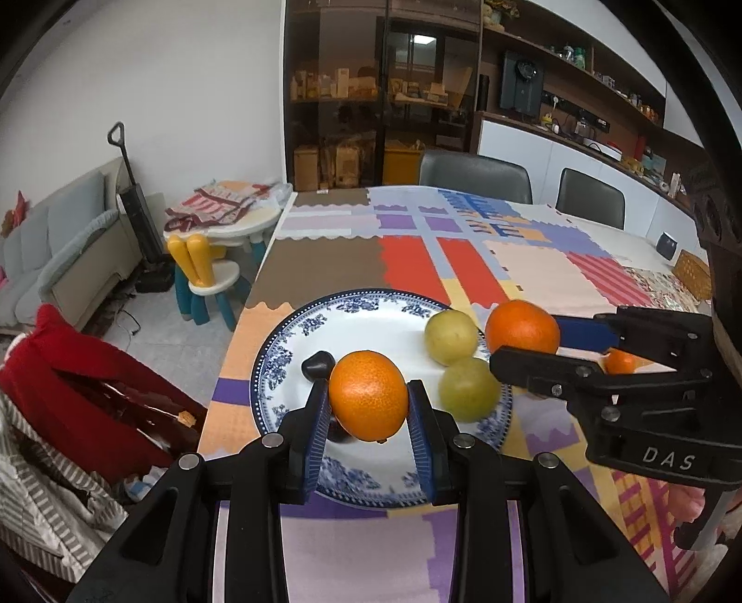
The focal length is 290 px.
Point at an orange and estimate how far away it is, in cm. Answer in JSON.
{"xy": [368, 401], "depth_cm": 9.9}
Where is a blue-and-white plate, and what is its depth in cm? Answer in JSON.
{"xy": [297, 343], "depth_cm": 25.3}
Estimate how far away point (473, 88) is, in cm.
89.7
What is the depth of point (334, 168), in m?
1.24
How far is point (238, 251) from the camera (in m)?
1.29
